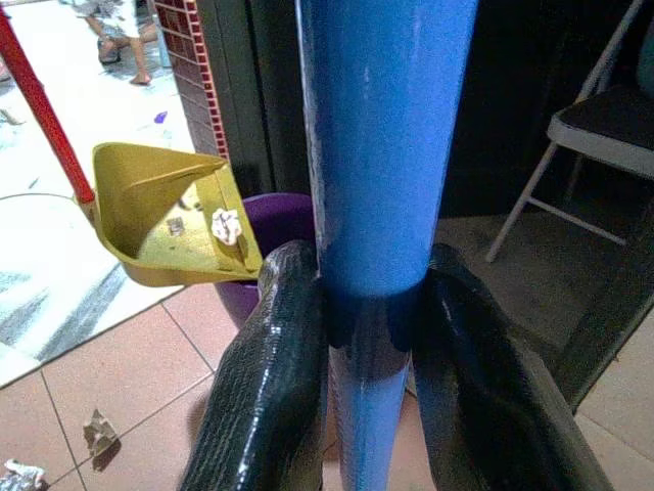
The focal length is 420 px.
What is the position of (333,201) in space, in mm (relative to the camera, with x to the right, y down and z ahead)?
(1, -6, 68)

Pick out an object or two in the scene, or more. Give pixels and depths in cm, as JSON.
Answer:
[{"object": "blue broom handle", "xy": [383, 143], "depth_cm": 6.1}]

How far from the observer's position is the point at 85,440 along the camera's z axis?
2.723 ft

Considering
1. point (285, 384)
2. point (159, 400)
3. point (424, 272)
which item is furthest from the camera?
point (159, 400)

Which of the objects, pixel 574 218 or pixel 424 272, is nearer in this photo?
pixel 424 272

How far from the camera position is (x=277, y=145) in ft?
3.59

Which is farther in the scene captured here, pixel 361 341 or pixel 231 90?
pixel 231 90

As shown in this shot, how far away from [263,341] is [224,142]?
1036mm

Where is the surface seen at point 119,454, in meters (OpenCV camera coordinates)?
(-0.406, 0.419, 0.806)

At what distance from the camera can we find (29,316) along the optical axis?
1.07m

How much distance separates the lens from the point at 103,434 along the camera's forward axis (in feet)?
2.71

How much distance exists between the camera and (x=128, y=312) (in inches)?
41.91

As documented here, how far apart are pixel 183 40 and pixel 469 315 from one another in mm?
1008

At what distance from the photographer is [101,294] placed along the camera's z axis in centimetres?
111.8

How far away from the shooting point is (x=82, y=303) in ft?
3.59

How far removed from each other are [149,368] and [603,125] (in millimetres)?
1101

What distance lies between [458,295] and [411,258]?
11mm

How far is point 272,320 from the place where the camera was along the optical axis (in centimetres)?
6.6
